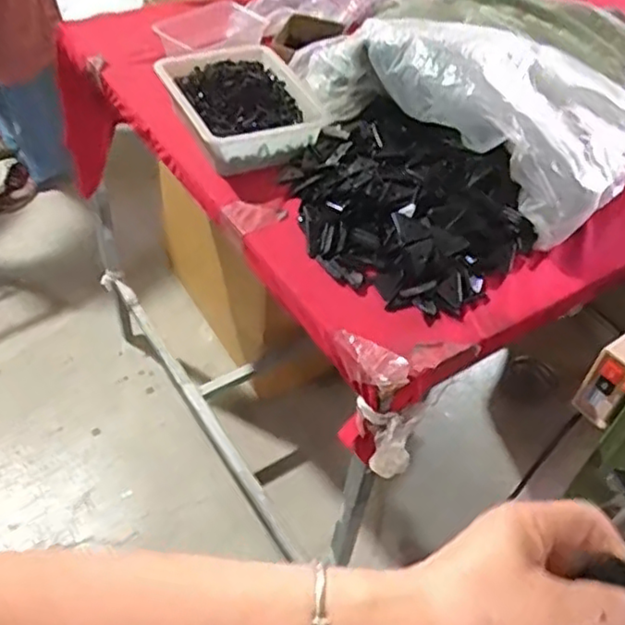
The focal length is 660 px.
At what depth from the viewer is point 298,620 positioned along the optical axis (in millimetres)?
311

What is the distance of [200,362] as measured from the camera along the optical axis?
5.958 feet

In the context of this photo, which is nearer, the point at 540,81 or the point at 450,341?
the point at 450,341

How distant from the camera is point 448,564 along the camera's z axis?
334 mm

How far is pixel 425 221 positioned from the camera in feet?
2.654

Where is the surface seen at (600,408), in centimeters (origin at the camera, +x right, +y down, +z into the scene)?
(34.6, 11.5, 79.5)

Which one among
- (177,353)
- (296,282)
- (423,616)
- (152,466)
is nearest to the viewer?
(423,616)

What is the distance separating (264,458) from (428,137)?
931mm

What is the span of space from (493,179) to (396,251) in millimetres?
181

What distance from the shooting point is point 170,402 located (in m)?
1.665

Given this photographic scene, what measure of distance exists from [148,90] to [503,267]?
0.646m

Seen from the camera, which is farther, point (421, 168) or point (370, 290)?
point (421, 168)

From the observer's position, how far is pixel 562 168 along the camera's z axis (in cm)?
79.7

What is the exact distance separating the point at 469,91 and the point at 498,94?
1.38 inches

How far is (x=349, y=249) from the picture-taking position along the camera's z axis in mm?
794

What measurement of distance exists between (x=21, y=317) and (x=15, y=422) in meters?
0.330

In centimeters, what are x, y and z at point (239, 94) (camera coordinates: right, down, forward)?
(-11.2, -33.5, 101.9)

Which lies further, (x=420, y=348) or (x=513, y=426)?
(x=513, y=426)

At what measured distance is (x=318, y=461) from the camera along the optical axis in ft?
5.224

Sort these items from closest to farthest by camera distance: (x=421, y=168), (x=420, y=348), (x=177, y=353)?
(x=420, y=348)
(x=421, y=168)
(x=177, y=353)

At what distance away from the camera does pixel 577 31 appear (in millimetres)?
1101

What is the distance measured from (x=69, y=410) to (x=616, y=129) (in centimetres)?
130.2

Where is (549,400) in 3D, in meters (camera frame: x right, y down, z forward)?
(0.644, 0.240, 1.799)
